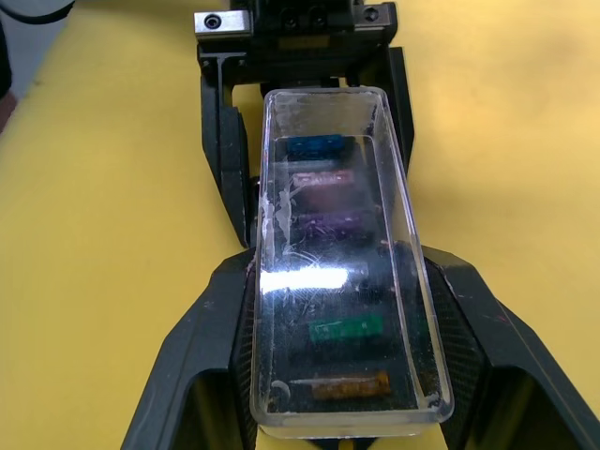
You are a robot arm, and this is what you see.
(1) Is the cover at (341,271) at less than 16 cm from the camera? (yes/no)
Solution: yes
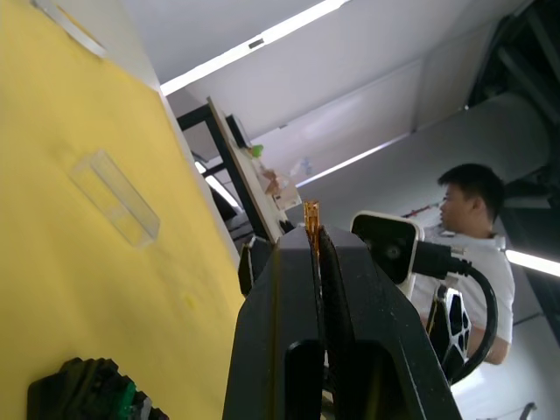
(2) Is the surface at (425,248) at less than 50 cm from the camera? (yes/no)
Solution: yes
